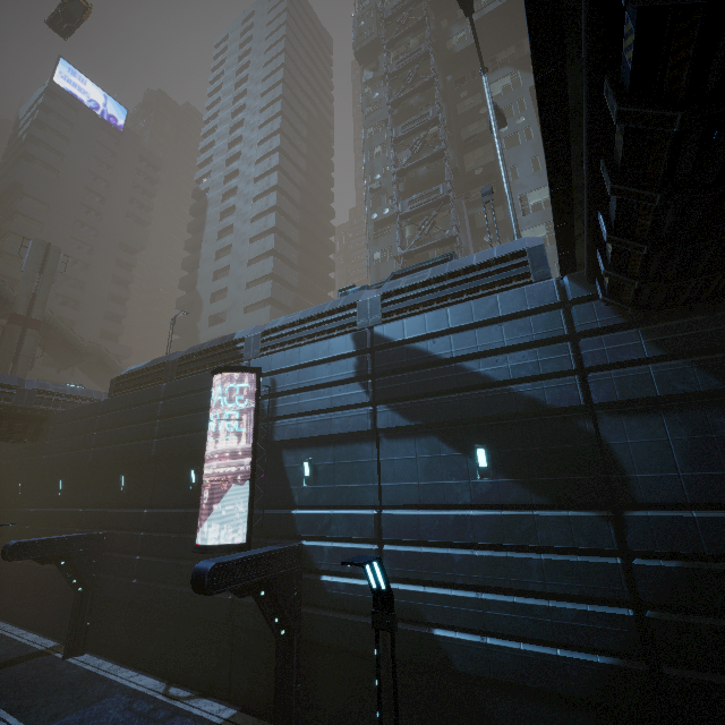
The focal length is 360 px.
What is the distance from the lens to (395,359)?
1188 centimetres

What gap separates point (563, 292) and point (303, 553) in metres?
11.2

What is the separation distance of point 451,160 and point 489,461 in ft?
88.4

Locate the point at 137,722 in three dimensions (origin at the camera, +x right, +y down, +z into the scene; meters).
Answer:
(-6.91, 11.05, 11.13)

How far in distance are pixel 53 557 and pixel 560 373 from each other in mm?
21355

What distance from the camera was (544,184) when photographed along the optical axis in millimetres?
25922

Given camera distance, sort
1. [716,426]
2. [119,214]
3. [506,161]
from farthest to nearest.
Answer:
[119,214] > [506,161] > [716,426]

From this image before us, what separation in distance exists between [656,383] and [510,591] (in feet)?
19.6

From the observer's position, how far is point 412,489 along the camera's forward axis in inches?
420

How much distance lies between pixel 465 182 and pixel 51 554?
113 ft

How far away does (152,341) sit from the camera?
77312 millimetres

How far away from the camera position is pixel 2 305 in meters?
33.6

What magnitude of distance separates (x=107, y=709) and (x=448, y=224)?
30708mm

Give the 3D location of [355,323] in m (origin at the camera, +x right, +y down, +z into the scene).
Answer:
(-0.28, -1.51, 13.97)

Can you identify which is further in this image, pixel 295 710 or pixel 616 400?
pixel 295 710

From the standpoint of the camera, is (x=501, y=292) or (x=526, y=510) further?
(x=501, y=292)

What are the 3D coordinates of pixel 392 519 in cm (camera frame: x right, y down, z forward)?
(87, 456, 1054)

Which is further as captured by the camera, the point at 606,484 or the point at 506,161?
the point at 506,161

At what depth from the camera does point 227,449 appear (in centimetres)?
1508

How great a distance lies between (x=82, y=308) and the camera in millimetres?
50375

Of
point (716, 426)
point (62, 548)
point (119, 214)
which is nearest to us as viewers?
point (716, 426)

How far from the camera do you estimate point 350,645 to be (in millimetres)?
10203

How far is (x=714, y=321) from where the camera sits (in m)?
8.02
